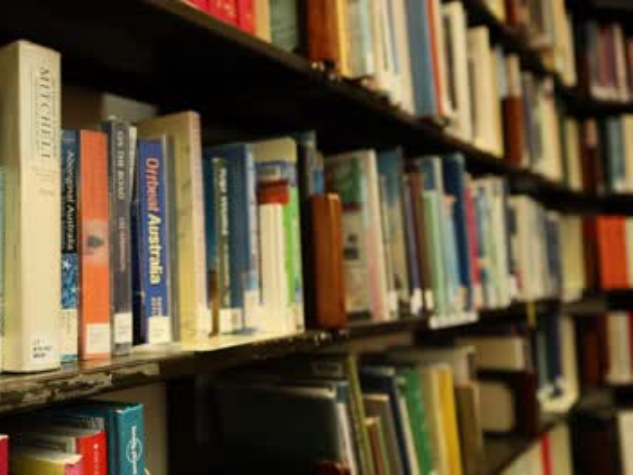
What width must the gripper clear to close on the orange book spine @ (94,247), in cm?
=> Close to 2.2 cm.
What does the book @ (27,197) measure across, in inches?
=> Something like 1.6 in.
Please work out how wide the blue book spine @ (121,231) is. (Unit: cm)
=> Roughly 1.7 cm.
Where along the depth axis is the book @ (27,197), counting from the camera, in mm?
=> 682 mm from the camera.
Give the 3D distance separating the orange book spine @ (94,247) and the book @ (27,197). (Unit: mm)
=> My estimate is 79 mm.
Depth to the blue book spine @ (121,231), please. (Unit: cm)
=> The camera is 76.6 cm from the blue book spine @ (121,231).
